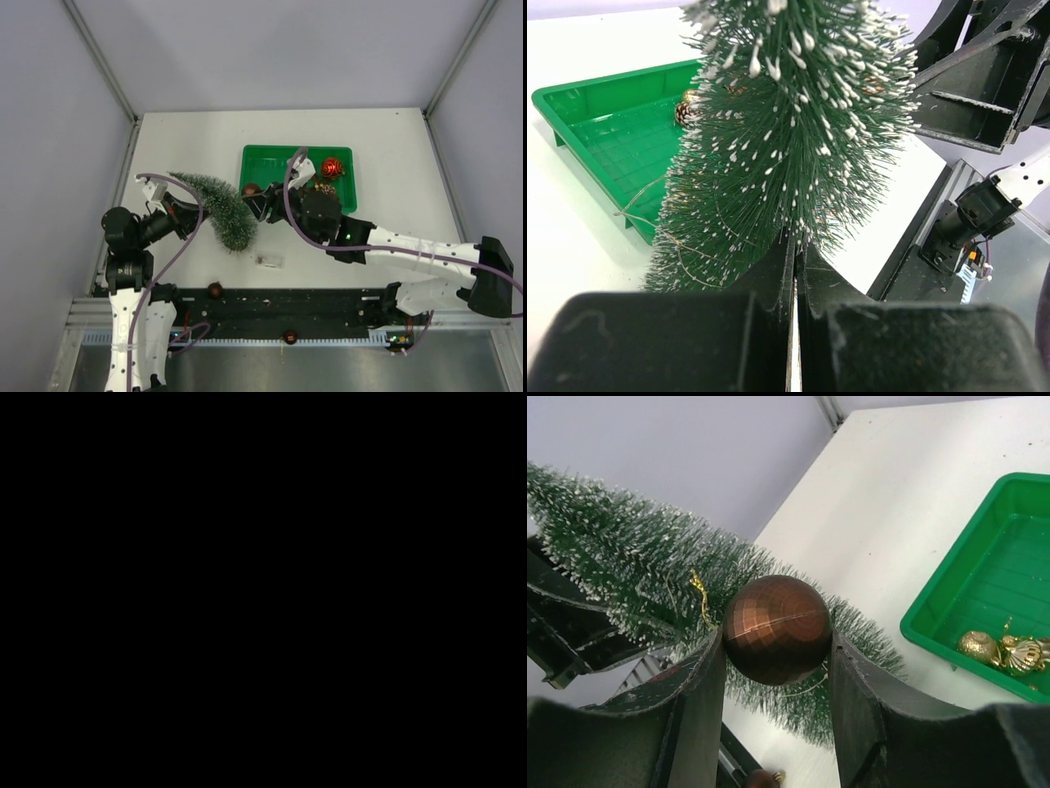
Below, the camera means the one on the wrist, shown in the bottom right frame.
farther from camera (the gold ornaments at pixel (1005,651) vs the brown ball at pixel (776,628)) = gold ornaments
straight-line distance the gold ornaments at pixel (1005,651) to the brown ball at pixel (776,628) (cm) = 31.8
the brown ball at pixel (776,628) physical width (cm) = 4.6
